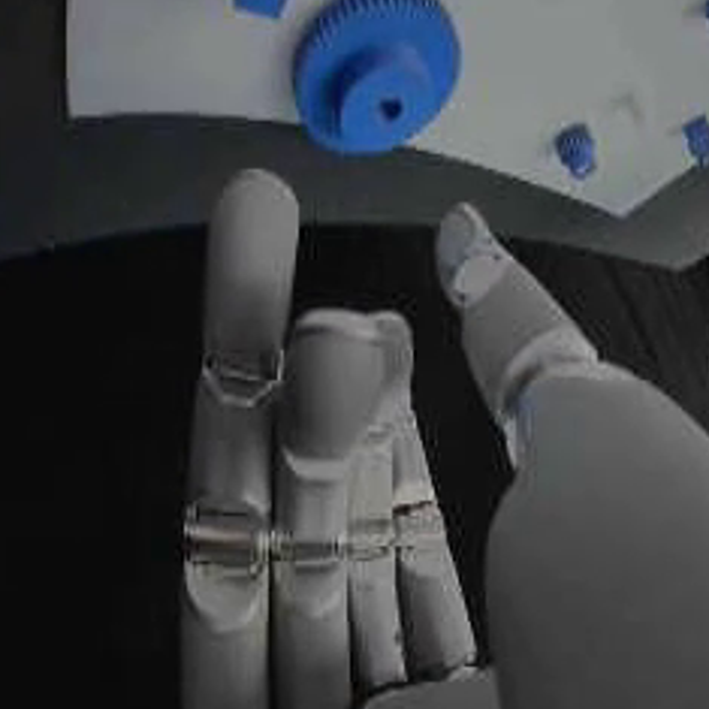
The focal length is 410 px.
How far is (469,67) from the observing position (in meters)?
0.160

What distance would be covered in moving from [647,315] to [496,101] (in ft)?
4.760

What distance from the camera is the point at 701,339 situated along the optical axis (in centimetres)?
148.3

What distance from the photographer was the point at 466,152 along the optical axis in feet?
0.695

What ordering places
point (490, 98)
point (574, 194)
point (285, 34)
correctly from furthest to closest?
1. point (574, 194)
2. point (490, 98)
3. point (285, 34)

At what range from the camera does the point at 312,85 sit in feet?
0.452

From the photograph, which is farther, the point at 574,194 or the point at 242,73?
the point at 574,194

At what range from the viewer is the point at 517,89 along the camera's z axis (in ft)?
0.572

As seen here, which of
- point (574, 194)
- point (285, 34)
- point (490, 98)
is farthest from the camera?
point (574, 194)

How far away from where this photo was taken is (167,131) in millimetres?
156

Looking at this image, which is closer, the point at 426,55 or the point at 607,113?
the point at 426,55

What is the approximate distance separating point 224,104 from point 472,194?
6.59 inches

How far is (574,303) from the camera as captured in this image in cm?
101.2

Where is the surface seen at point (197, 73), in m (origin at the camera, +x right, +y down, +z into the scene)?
(-0.059, -0.080, 0.134)

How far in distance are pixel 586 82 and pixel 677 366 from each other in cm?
158.1

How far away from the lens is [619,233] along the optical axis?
1.248ft

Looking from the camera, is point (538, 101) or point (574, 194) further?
point (574, 194)

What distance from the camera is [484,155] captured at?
21.7 centimetres

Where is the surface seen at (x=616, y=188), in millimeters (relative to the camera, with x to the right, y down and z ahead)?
(201, -117, 274)

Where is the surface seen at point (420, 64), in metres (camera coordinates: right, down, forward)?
(0.018, -0.083, 0.133)

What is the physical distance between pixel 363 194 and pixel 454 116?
0.067 meters

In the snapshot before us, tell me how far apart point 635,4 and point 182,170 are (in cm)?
20.5

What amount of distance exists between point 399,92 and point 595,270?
48.73 inches
